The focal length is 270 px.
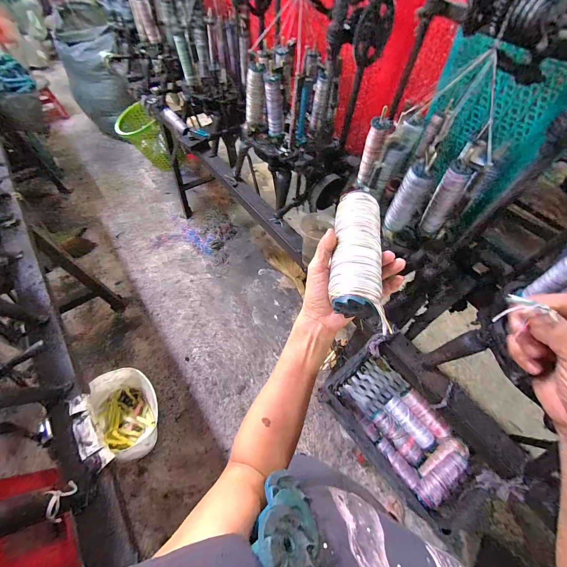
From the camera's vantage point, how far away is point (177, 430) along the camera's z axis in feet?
3.711

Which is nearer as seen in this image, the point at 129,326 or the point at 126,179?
the point at 129,326

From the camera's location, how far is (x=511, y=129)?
619 millimetres

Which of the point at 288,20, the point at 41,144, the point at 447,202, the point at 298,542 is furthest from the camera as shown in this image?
the point at 41,144

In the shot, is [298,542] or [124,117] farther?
[124,117]

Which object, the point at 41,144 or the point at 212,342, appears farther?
the point at 41,144

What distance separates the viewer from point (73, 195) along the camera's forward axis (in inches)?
72.84

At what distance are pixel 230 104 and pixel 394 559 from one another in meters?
1.195

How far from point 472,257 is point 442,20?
1.589 ft

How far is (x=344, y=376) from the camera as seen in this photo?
2.846 feet

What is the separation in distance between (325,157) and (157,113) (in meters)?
0.998

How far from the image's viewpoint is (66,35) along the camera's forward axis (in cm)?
169.5

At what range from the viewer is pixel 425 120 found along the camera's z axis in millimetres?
576

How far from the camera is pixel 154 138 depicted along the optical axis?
1.431 metres

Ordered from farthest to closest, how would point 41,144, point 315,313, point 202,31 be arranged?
point 41,144, point 202,31, point 315,313

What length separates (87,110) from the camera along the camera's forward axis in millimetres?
2038

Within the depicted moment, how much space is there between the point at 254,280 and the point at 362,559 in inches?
55.02

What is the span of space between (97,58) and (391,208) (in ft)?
7.666

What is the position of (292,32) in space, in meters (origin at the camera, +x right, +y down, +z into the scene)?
(0.025, -0.673, 0.718)

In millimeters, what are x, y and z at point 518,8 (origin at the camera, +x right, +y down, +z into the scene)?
(339, -397, 387)

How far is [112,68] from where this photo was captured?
5.030 ft

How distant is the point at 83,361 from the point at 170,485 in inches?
26.15

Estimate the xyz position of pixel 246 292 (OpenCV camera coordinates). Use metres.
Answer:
(-0.212, 0.052, 1.524)
